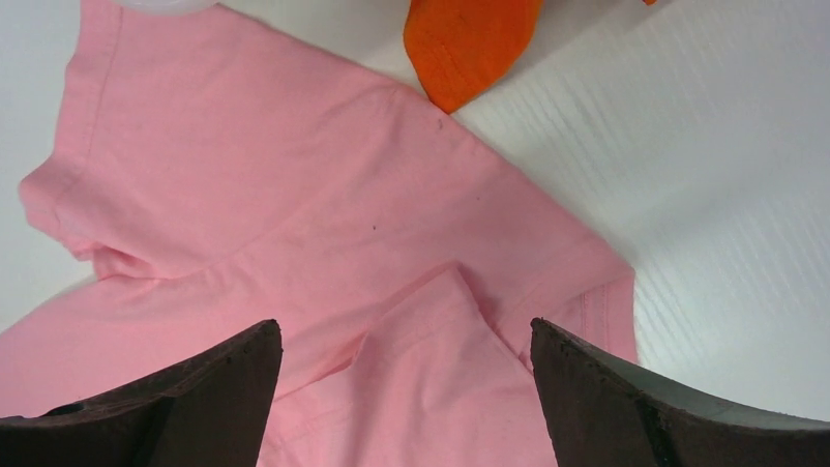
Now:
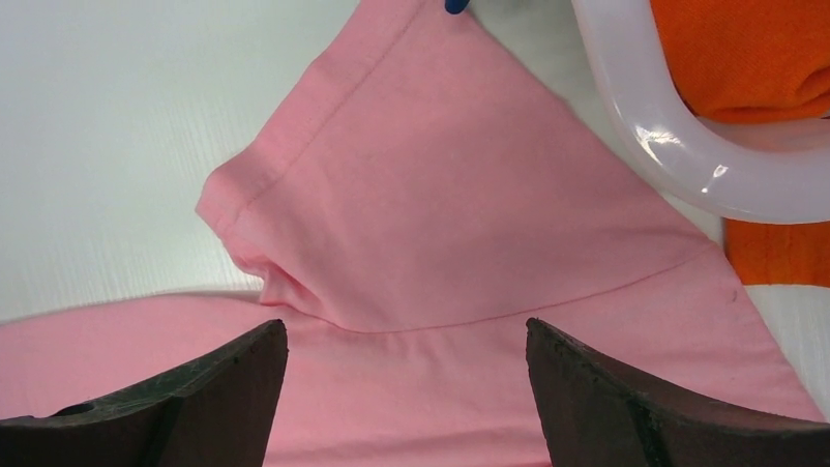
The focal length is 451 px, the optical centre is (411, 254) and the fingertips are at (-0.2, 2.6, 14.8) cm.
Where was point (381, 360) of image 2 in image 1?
[206, 295]
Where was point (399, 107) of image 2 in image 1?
[144, 76]
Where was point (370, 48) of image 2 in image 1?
[106, 38]
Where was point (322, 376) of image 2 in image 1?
[171, 327]
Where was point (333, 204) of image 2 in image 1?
[129, 177]
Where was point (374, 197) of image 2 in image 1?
[156, 160]
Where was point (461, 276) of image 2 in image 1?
[240, 198]
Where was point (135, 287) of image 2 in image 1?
[13, 310]
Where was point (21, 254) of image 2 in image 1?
out of view
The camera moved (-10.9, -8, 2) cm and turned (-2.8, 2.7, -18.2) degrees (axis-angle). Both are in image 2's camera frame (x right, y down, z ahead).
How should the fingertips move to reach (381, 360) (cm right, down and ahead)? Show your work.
Match in image 1: (206, 295)
Lens distortion: small
With the camera's turn undone = (206, 295) rotated by (2.8, -2.7, 18.2) degrees = (181, 203)
Disparity in x = 181 - 381 = -200 px
Pixels from centre = 181 - 411 = -230 px
Depth = (focal length × move right - pixels from centre × move ahead) / disparity = (451 × (-10.9) - (-230) × 2) / (-200) = (-4915.9 - (-460)) / (-200) = -4455.9 / (-200) = 22.3 cm
Right of the camera = (x - centre x) × depth / focal length = (381 - 411) × 22.3 / 451 = -1.5 cm
Down from the camera = (y - centre y) × depth / focal length = (360 - 254) × 22.3 / 451 = 5.2 cm
From the fingertips = (right, down, depth) - fingertips = (-1.5, 5.2, 22.3) - (-0.2, 2.6, 14.8) = (-1.3, 2.6, 7.5) cm
Between the fingers? no
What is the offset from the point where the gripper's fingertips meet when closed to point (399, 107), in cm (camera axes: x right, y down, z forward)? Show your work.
Match in image 1: (144, 76)
Lens distortion: small
With the camera's turn undone = (144, 76) rotated by (2.8, -2.7, 18.2) degrees = (185, -38)
Disparity in x = 185 - 399 = -214 px
Pixels from centre = 185 - 411 = -226 px
Depth = (focal length × move right - pixels from centre × move ahead) / disparity = (451 × (-10.9) - (-226) × 2) / (-214) = (-4915.9 - (-452)) / (-214) = -4463.9 / (-214) = 20.9 cm
Right of the camera = (x - centre x) × depth / focal length = (399 - 411) × 20.9 / 451 = -0.6 cm
Down from the camera = (y - centre y) × depth / focal length = (107 - 254) × 20.9 / 451 = -6.8 cm
From the fingertips = (right, down, depth) - fingertips = (-0.6, -6.8, 20.9) - (-0.2, 2.6, 14.8) = (-0.4, -9.4, 6.1) cm
Between the fingers? no
